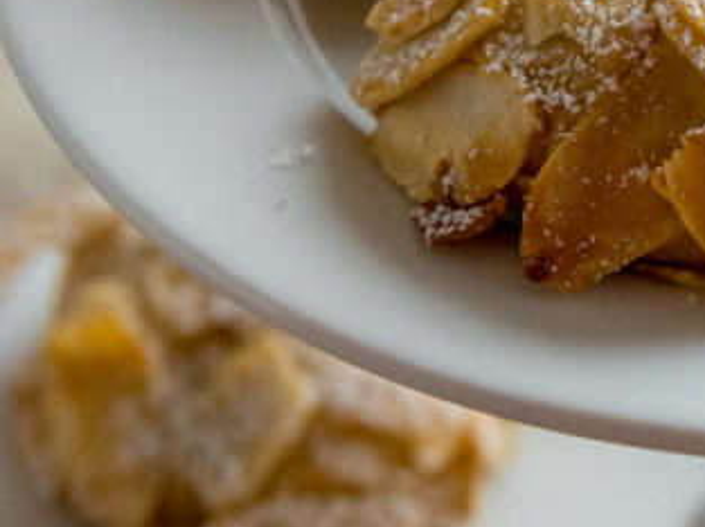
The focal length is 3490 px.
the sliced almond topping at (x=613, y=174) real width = 0.5 inches.
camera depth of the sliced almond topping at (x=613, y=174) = 12.8 inches.
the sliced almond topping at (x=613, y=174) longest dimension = 1.0 inches.
